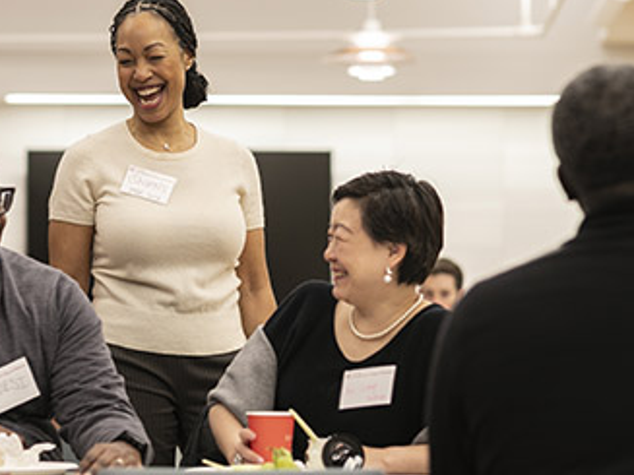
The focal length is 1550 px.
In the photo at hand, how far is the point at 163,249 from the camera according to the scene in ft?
12.8

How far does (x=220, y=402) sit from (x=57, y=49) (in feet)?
21.4

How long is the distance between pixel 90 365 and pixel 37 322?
5.9 inches

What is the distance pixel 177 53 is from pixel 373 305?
3.18 ft

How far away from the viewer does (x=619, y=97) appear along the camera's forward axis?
216 centimetres

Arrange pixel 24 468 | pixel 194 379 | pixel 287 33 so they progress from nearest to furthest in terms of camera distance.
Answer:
pixel 24 468, pixel 194 379, pixel 287 33

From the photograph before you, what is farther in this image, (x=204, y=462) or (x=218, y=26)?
(x=218, y=26)

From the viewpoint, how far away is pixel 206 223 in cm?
393

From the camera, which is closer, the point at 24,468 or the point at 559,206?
the point at 24,468

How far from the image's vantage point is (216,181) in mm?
3987

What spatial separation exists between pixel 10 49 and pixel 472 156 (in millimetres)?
2992

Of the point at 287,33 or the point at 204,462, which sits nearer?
the point at 204,462

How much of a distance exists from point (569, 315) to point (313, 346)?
138 centimetres

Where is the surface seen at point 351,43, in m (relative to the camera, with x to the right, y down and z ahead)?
(0.20, -1.12, 9.00)

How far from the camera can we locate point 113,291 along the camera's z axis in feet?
12.8

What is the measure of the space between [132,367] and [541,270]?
1.95 metres

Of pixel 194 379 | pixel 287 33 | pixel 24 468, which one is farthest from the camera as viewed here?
pixel 287 33

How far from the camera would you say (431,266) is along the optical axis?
343 centimetres

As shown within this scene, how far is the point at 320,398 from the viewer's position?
3.32 m

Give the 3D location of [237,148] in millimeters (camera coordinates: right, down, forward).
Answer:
(-209, -235, 4091)

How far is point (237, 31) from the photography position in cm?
962

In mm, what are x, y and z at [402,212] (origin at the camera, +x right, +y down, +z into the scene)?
(187, -55, 3430)

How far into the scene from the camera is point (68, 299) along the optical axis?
3.36 metres
